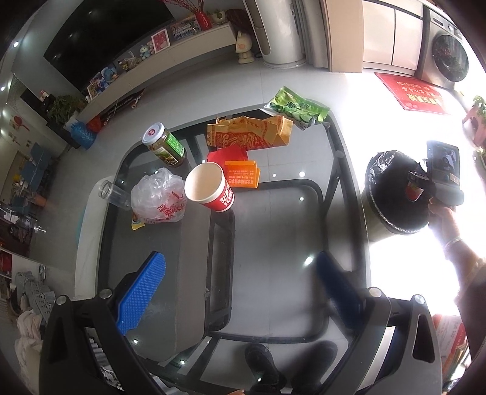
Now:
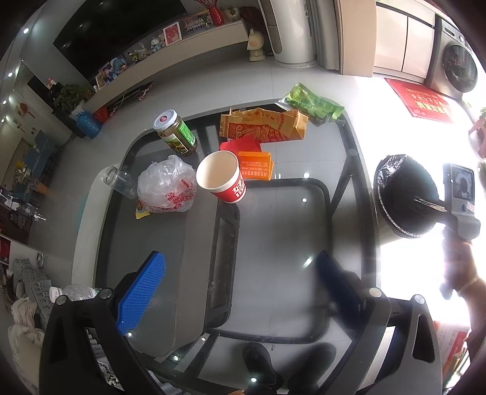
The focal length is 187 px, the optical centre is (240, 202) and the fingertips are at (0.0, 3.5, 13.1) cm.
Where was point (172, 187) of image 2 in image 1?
[163, 200]
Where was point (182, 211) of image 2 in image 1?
[174, 221]
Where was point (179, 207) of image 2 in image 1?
[171, 218]
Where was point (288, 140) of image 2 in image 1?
[273, 146]
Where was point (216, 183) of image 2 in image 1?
[203, 194]
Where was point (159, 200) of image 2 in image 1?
[152, 212]
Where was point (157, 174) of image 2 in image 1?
[148, 188]
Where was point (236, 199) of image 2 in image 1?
[225, 208]
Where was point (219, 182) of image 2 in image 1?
[206, 194]
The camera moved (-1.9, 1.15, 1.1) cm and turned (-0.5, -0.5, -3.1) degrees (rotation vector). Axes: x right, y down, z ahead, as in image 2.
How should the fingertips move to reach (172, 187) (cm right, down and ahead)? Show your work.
Same point in image 1: (163, 200)
Lens distortion: small
Without the rotation = (163, 200) rotated by (0.5, 0.5, 3.1) degrees = (165, 194)
Parallax in x = 165 - 172 = -7 px, too small to triangulate
Depth ≈ 32.7 cm
Right of the camera ≈ -12.4 cm
Down from the camera ≈ -2.8 cm
From the fingertips = (right, down, depth) - fingertips = (-12.4, -2.8, 32.7) - (0.0, 3.5, 13.1) = (-12.4, -6.3, 19.6) cm
Is that point where the fingertips would close? no
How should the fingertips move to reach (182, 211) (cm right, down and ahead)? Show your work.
Same point in image 1: (174, 221)
Lens distortion: small
Without the rotation = (174, 221) rotated by (0.5, 0.5, 3.1) degrees = (175, 216)
Parallax in x = 175 - 182 = -7 px, too small to triangulate
Depth ≈ 36.3 cm
Right of the camera ≈ -11.7 cm
Down from the camera ≈ 1.6 cm
From the fingertips = (right, down, depth) - fingertips = (-11.7, 1.6, 36.3) - (0.0, 3.5, 13.1) = (-11.7, -1.9, 23.2) cm
Is that point where the fingertips would close? no
